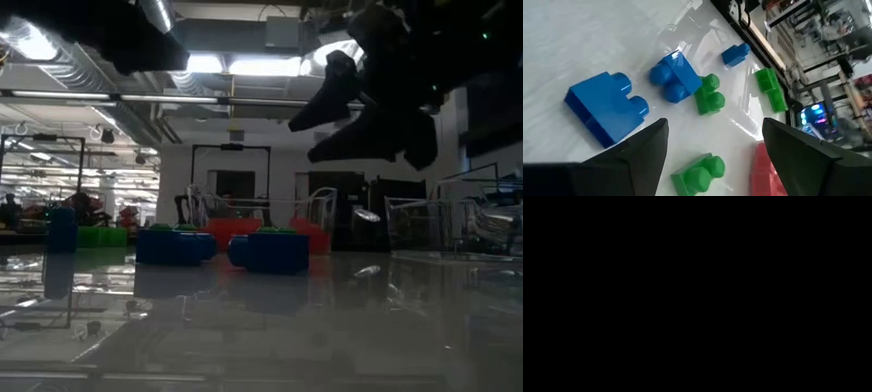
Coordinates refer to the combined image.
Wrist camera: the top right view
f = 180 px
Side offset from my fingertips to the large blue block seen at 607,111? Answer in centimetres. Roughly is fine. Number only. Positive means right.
-9
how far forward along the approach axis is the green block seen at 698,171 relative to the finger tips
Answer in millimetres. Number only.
69
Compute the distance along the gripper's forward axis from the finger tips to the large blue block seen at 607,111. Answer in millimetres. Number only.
56
